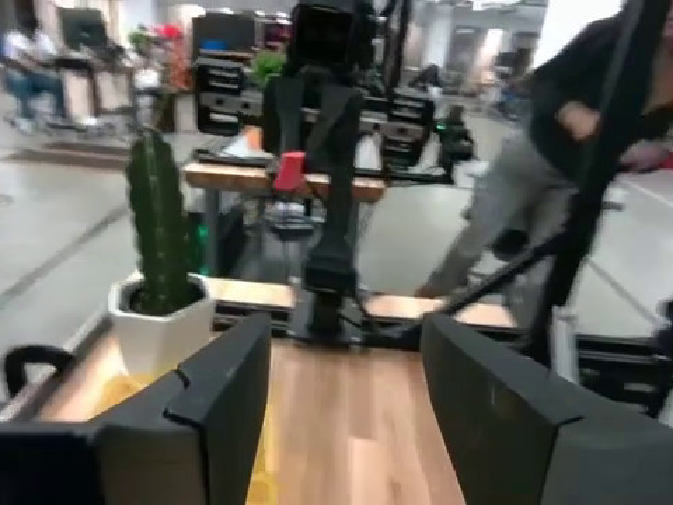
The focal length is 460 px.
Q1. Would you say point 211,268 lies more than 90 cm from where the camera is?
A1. yes

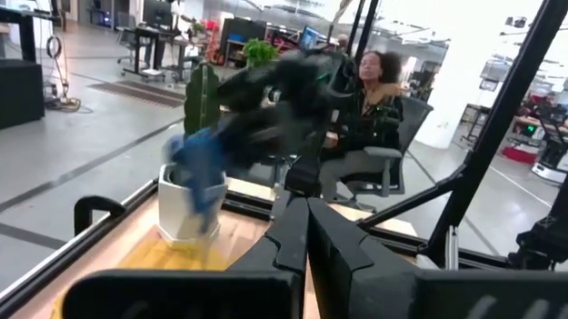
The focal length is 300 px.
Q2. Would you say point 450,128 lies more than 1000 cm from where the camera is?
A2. no

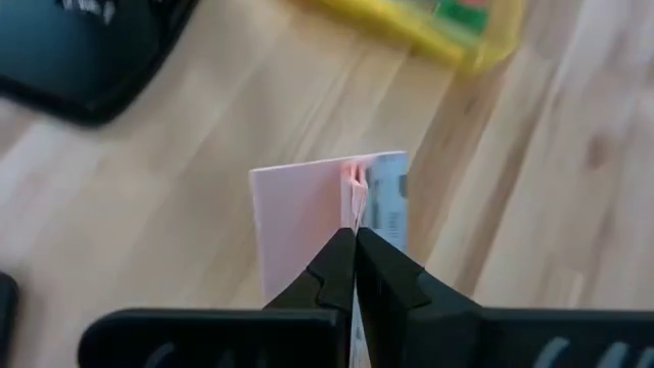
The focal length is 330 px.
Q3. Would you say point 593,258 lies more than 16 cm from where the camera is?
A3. yes

